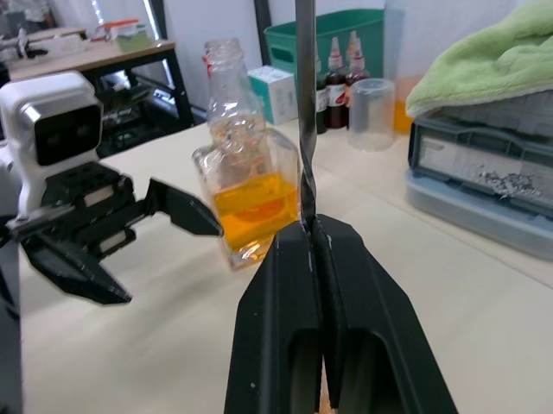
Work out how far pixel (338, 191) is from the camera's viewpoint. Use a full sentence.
The picture puts pixel (338, 191) at a depth of 43.8 centimeters.
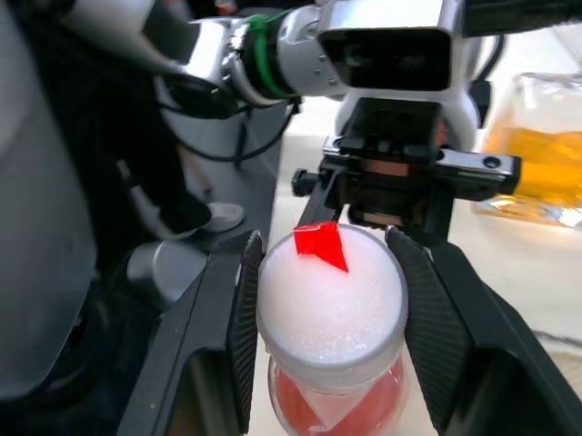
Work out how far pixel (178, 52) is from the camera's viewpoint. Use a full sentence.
The picture puts pixel (178, 52) at a depth of 27.8 centimeters.
